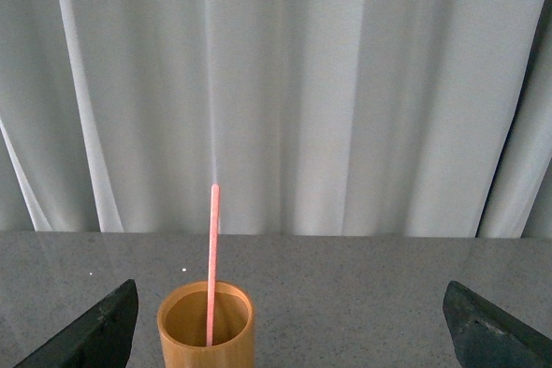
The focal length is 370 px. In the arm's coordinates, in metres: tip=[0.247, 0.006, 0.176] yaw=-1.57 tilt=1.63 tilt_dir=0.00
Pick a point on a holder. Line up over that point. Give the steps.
Holder: pixel (209, 358)
Going straight down, the gripper lands: below the image
Offset right in the image ~ -0.047 m
Offset up in the image ~ 0.123 m
Image right, in the arm's axes = (cos(yaw), sin(yaw)) = (cos(-1.57), sin(-1.57)) = (0.001, -1.000)
Image up, in the arm's axes = (-sin(yaw), cos(yaw)) = (1.000, 0.001)
Move = offset right * image right + offset up * image up = -0.047 * (0.001, -1.000) + 0.123 * (1.000, 0.001) = (0.123, 0.047) m
New position = tip + move = (0.247, 0.006) + (0.123, 0.047) = (0.370, 0.053) m
Distance to move = sqrt(0.123**2 + 0.047**2) = 0.132 m
Lined up before moving (within 0.02 m)? 0.132 >= 0.02, so no
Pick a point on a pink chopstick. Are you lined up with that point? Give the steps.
Pink chopstick: pixel (212, 258)
Going straight down, the gripper lands: below the image
Offset right in the image ~ -0.049 m
Offset up in the image ~ 0.201 m
Image right, in the arm's axes = (cos(yaw), sin(yaw)) = (cos(-1.57), sin(-1.57)) = (0.001, -1.000)
Image up, in the arm's axes = (-sin(yaw), cos(yaw)) = (1.000, 0.001)
Move = offset right * image right + offset up * image up = -0.049 * (0.001, -1.000) + 0.201 * (1.000, 0.001) = (0.201, 0.049) m
New position = tip + move = (0.247, 0.006) + (0.201, 0.049) = (0.448, 0.055) m
Distance to move = sqrt(0.201**2 + 0.049**2) = 0.207 m
Lined up (within 0.02 m)? 0.207 >= 0.02, so no
